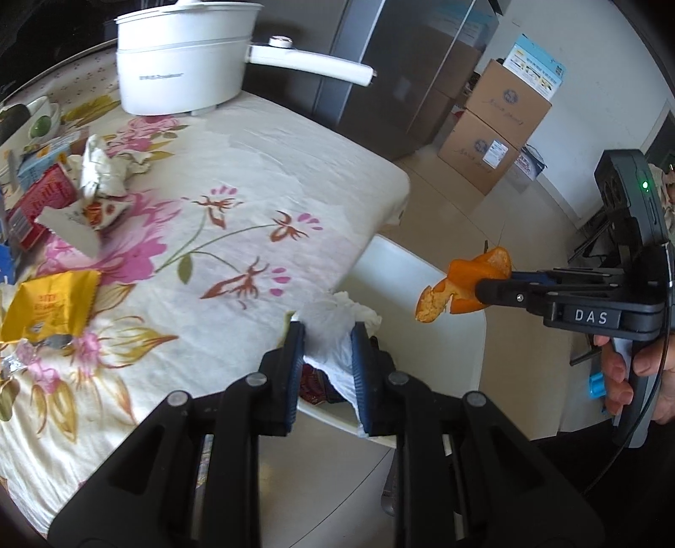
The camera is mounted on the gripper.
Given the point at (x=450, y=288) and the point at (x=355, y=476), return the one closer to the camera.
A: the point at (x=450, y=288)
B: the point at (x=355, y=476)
A

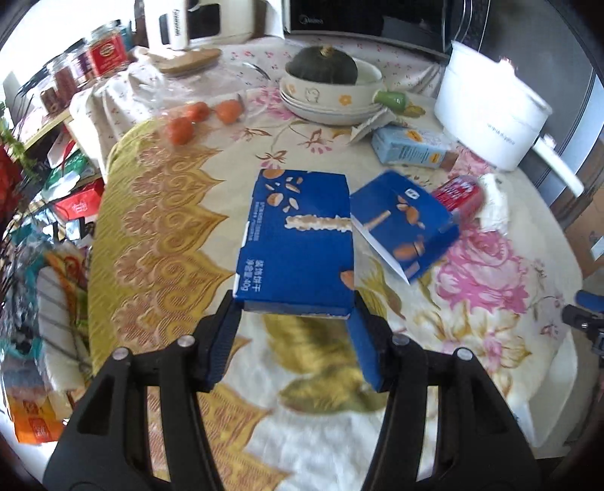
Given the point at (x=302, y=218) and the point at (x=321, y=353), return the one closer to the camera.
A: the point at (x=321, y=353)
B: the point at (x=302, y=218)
B

